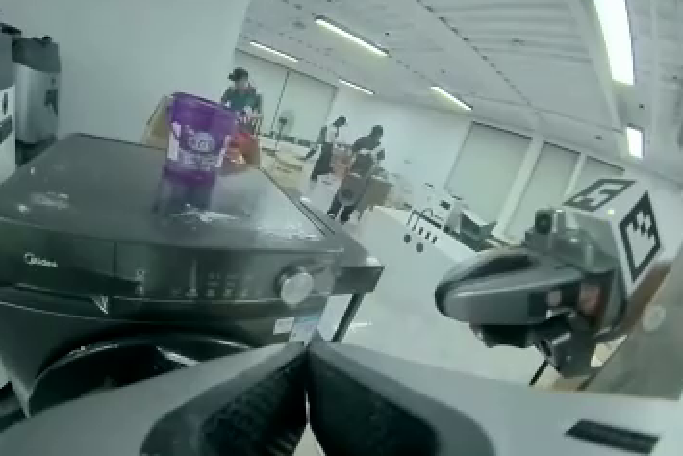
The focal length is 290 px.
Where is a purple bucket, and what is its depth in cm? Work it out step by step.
Position in the image: (199, 124)
Edges: (170, 131), (223, 149)
Span in the image = sqrt((223 - 170)^2 + (149 - 131)^2) = 56 px
Actual span: about 13.2 cm
Distance from the camera = focal length * actual span / span in the image = 290 * 13.2 / 56 = 68.4 cm
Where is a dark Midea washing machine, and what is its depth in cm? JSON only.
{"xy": [118, 274], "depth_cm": 36.1}
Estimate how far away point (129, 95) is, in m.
1.479
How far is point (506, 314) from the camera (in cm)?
21.5
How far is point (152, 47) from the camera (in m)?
1.452
